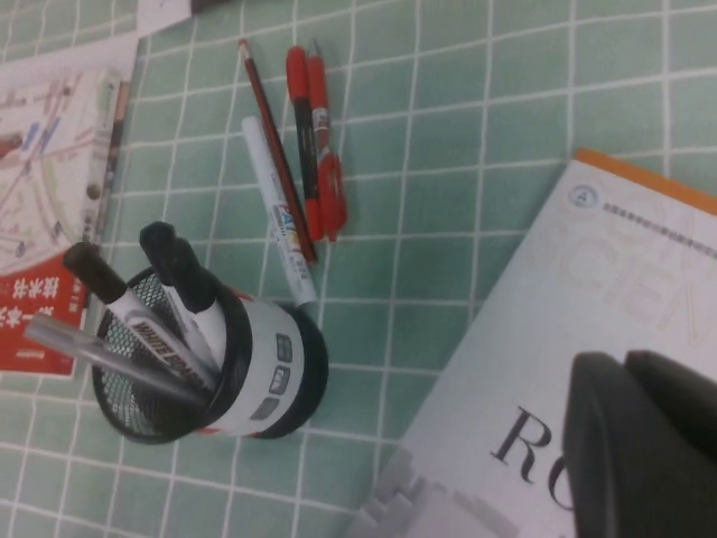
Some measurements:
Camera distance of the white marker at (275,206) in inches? 17.3
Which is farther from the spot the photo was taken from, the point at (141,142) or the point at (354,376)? point at (141,142)
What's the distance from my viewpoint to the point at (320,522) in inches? 15.1
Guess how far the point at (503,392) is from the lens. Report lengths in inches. 13.3
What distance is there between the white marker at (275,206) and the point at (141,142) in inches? 6.3
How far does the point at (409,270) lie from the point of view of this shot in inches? 15.7
